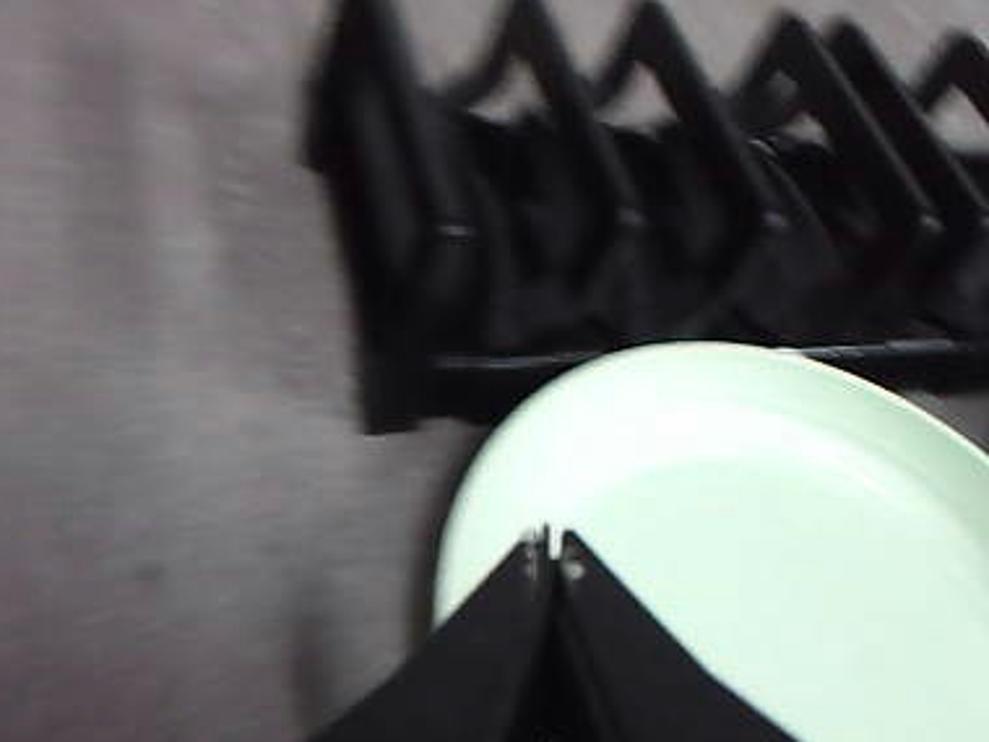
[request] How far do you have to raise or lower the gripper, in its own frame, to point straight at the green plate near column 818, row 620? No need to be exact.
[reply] Down by 12 cm
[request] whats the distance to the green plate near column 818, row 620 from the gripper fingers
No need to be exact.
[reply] About 22 cm
